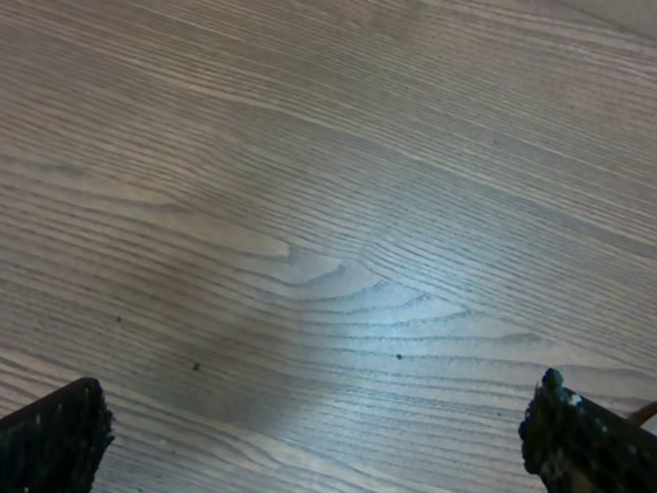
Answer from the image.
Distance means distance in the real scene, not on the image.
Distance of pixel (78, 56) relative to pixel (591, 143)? 0.383 m
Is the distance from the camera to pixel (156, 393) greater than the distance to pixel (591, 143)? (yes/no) No
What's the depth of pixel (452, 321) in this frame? 0.309 m
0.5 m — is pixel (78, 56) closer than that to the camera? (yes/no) Yes
